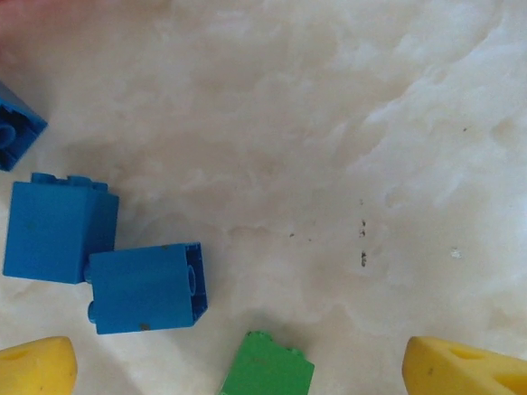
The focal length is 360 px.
<question>to get to the green lego, which way does the gripper go and how far on each axis
(Unit: cm) Roughly is fine. Reply in plain English.</question>
<answer>It needs 1cm right, 4cm down and 3cm forward.</answer>
